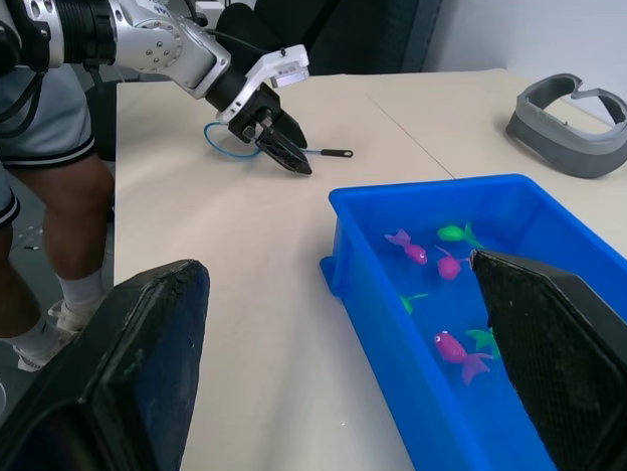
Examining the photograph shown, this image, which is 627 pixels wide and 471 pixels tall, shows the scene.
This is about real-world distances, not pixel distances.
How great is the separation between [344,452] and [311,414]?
0.030m

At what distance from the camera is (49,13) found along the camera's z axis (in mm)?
295

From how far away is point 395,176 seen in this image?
0.477 meters

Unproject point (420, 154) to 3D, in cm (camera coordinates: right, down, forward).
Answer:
(14.4, -11.0, 53.0)

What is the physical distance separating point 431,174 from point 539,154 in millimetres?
191

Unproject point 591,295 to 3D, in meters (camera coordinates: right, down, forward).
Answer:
(0.047, 0.010, 0.066)

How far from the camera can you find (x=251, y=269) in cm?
34.3

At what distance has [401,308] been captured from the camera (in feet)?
0.733

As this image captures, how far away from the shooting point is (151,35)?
33.4 cm

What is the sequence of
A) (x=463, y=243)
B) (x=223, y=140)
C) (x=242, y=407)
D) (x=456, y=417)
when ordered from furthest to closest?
(x=223, y=140) → (x=463, y=243) → (x=242, y=407) → (x=456, y=417)

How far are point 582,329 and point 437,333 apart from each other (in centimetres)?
24.6

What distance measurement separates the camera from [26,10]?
28.7cm

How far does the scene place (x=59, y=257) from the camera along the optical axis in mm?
841

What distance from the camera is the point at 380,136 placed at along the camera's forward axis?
1.818 ft

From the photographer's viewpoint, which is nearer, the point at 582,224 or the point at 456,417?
the point at 456,417

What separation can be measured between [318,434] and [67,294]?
87.3 centimetres

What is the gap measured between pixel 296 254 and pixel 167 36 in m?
0.223

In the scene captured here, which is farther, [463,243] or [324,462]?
[463,243]

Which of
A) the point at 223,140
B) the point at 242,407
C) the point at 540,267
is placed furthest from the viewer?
the point at 223,140

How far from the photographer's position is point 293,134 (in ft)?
1.448

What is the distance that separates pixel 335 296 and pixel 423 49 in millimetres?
923

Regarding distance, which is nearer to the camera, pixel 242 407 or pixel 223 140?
pixel 242 407

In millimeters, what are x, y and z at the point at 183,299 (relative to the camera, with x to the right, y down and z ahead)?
(-25, 12, 77)
